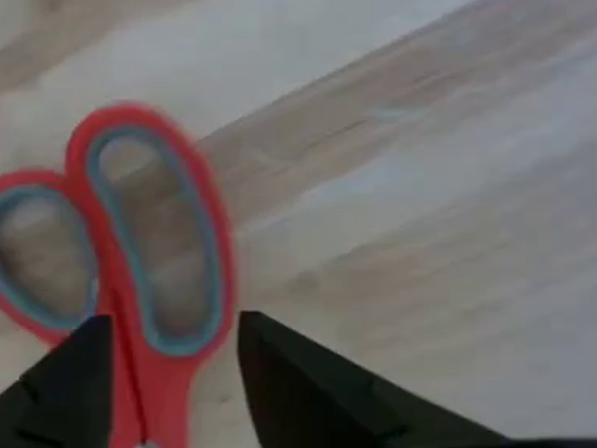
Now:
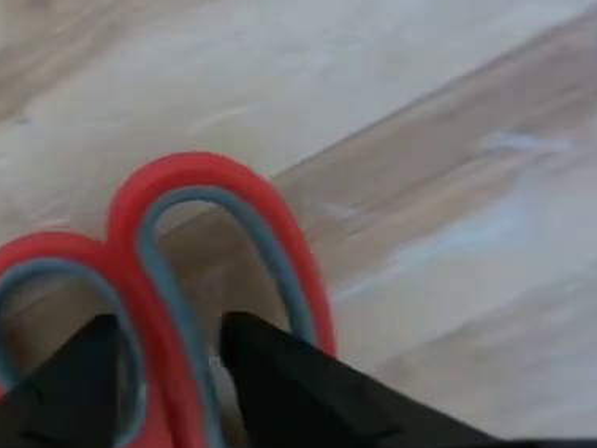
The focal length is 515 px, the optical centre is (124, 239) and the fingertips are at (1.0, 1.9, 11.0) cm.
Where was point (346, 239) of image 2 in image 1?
[268, 181]
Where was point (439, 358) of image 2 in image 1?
[339, 274]
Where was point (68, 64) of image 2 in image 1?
[67, 47]
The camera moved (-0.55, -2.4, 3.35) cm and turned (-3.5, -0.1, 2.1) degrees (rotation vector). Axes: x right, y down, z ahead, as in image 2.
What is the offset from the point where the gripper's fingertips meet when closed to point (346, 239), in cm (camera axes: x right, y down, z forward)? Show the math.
Match in image 1: (268, 181)
Lens distortion: small
Corrected for the turn = (268, 181) rotated by (3.5, 0.1, -2.1) degrees = (267, 144)
Disparity in y = 144 - 239 = -95 px
Pixels from centre = 144 - 239 = -95 px
Depth = (focal length * move down - pixels from centre * move ahead) / disparity = (515 * (-2.4) - (-95) * 3.35) / (-95) = (-1236 - (-318.25)) / (-95) = -917.75 / (-95) = 9.7 cm
Right of the camera = (x - centre x) * depth / focal length = (346 - 124) * 9.7 / 515 = 4.2 cm
Down from the camera = (y - centre y) * depth / focal length = (239 - 239) * 9.7 / 515 = 0.0 cm
From the fingertips = (right, down, depth) - fingertips = (4.2, 0.0, 9.7) - (1.0, 1.9, 11.0) = (3.2, -1.9, -1.3) cm
Would closing now pinch that exact spot? no
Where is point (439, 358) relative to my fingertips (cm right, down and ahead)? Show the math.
Match in image 1: (339, 274)
Lens distortion: small
Corrected for the turn = (339, 274) rotated by (3.5, 0.1, -2.1) degrees = (340, 235)
Disparity in y = 235 - 358 = -123 px
Pixels from centre = 235 - 239 = -4 px
Depth = (focal length * move down - pixels from centre * move ahead) / disparity = (515 * (-2.4) - (-4) * 3.35) / (-123) = (-1236 - (-13.4)) / (-123) = -1222.6 / (-123) = 9.9 cm
Right of the camera = (x - centre x) * depth / focal length = (439 - 124) * 9.9 / 515 = 6.1 cm
Down from the camera = (y - centre y) * depth / focal length = (358 - 239) * 9.9 / 515 = 2.3 cm
From the fingertips = (right, down, depth) - fingertips = (6.1, 2.3, 9.9) - (1.0, 1.9, 11.0) = (5.1, 0.4, -1.1) cm
Would closing now pinch that exact spot? no
